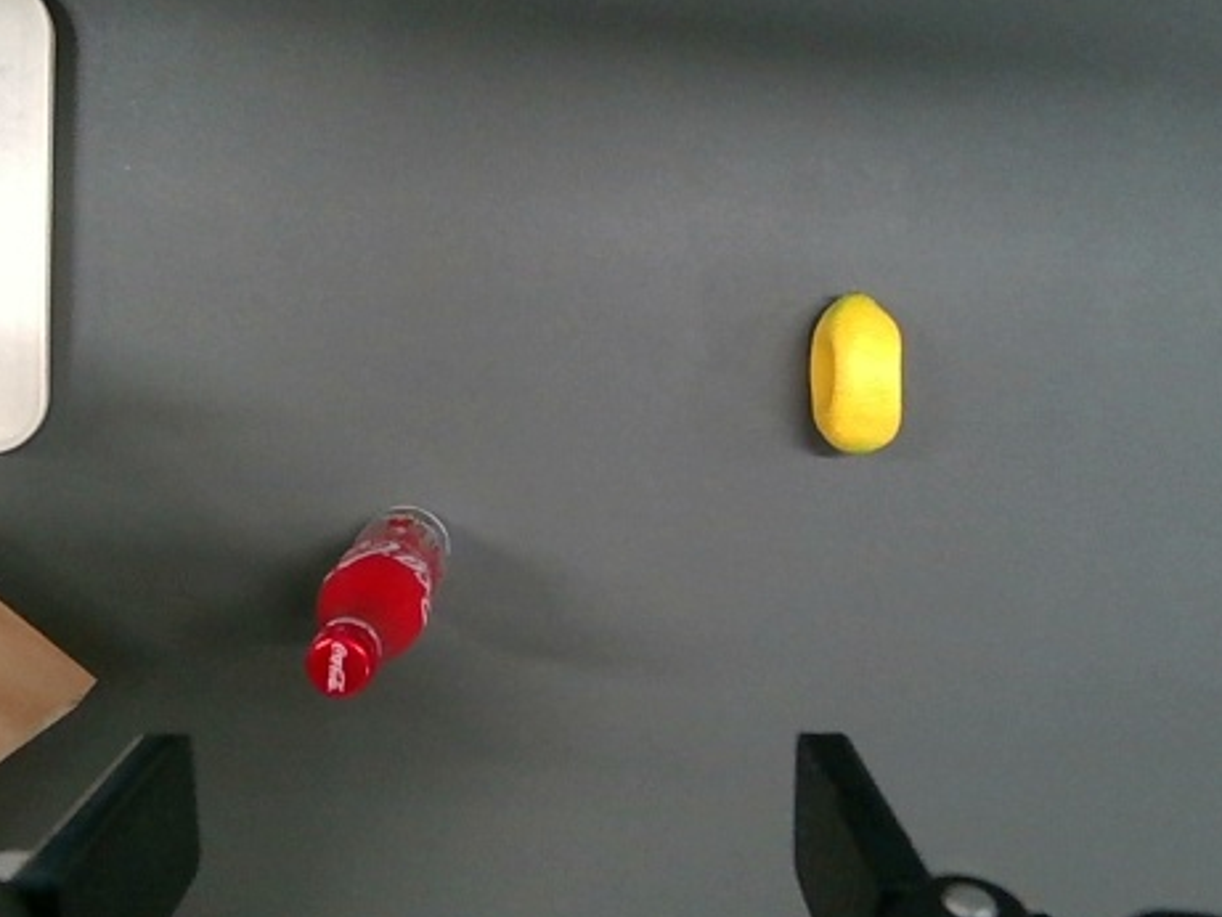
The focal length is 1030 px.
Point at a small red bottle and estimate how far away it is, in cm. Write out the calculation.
Position in the image: (372, 600)
Opposite edges: (335, 570), (418, 635)
Apparent size = √((418 − 335)² + (635 − 570)²) = 105 px
Actual size ≈ 5.0 cm
Distance from the camera = focal length × actual size / apparent size = 1030 × 5.0 / 105 = 49.0 cm
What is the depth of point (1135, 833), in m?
0.62
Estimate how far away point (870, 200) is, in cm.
57.8
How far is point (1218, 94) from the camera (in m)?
0.57
